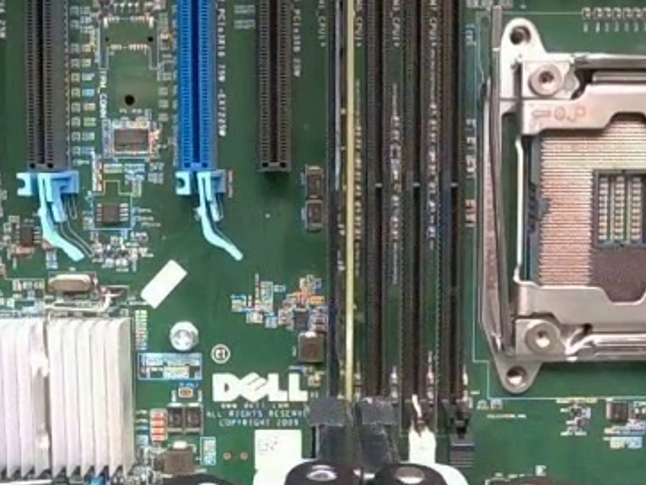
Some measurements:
What's the camera's distance to the empty silver processor socket @ (623, 205)?
Options: 39.4 cm | 19.8 cm
19.8 cm
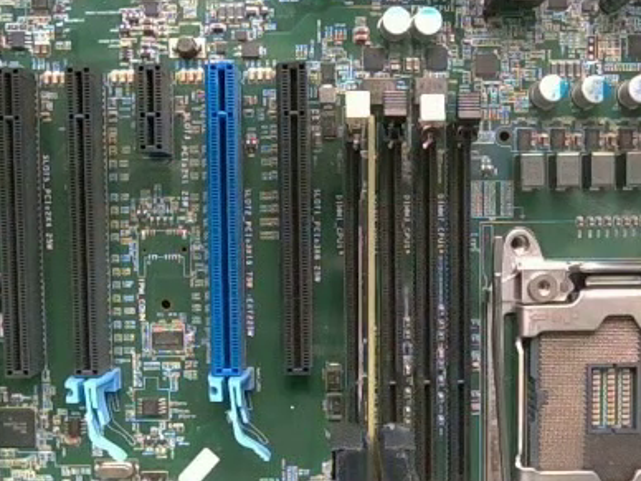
What's the camera's distance to the socket @ (613, 377)?
Options: 19.4 cm | 10.2 cm | 69.8 cm | 36.8 cm
19.4 cm
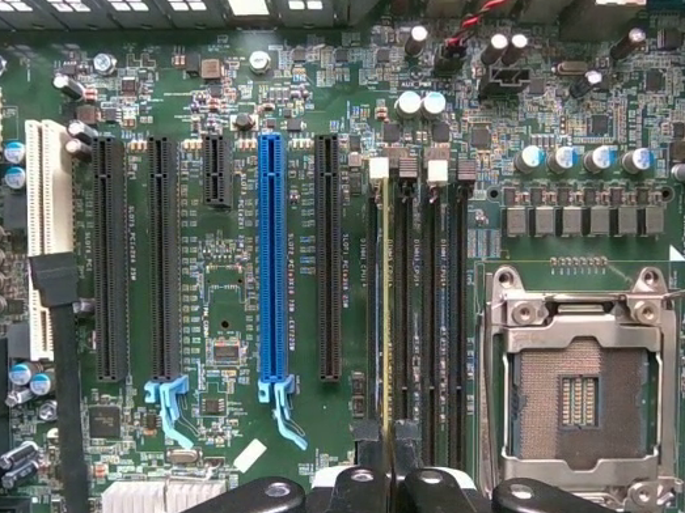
What's the camera's distance to pixel (494, 285)?
Options: 9.9 cm | 19.8 cm | 2.5 cm | 5.0 cm
19.8 cm
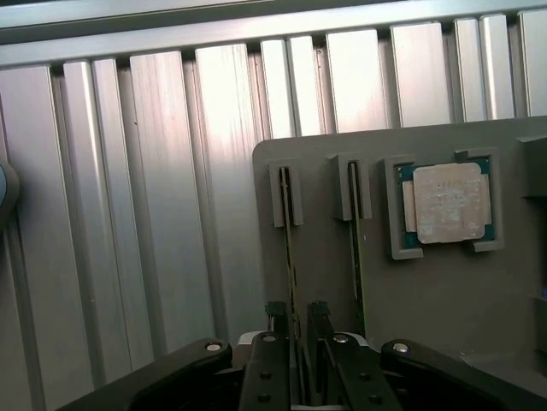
What's the camera's distance to the holder tray @ (444, 299)?
Options: 20.1 cm | 9.8 cm | 41.1 cm
20.1 cm
